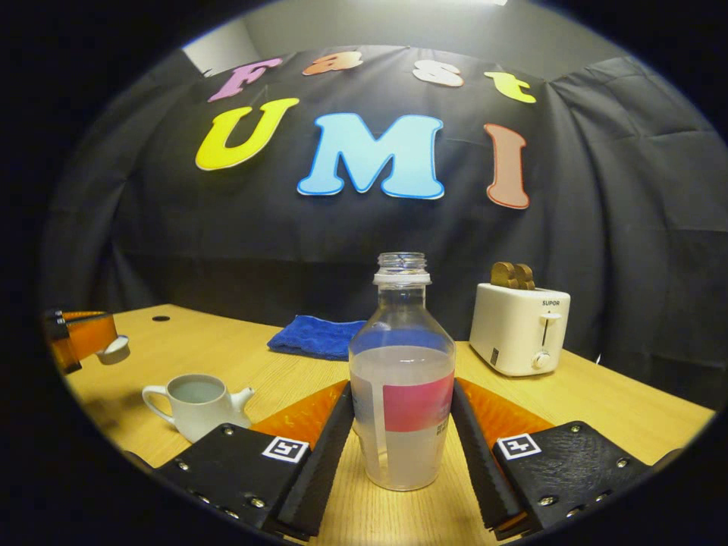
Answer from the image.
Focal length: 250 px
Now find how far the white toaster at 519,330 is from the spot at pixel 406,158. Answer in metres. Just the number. 0.504
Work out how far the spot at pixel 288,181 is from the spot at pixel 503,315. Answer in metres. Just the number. 0.588
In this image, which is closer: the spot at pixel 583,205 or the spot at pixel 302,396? spot at pixel 302,396
